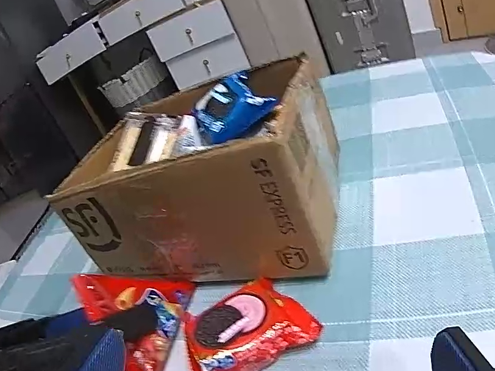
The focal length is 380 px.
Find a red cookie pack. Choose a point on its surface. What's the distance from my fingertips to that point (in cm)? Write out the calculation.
Where the fingertips would meet: pixel (280, 330), depth: about 12.9 cm
Red cookie pack: pixel (241, 334), depth: about 20.9 cm
Ahead = object depth - fingertip depth = 20.9 - 12.9 = 8.0 cm
Right of the fingertips: about -2.2 cm
Down from the fingertips: about 2.5 cm
Distance = sqrt(ahead^2 + right^2 + down^2) = sqrt(8.0^2 + (-2.2)^2 + 2.5^2) = 8.7 cm
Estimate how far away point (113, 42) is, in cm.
143.5
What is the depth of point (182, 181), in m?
0.221
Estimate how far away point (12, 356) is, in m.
0.127
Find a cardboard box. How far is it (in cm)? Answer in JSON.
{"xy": [248, 208], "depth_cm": 22.5}
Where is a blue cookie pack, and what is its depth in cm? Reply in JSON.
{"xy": [228, 109], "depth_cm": 27.4}
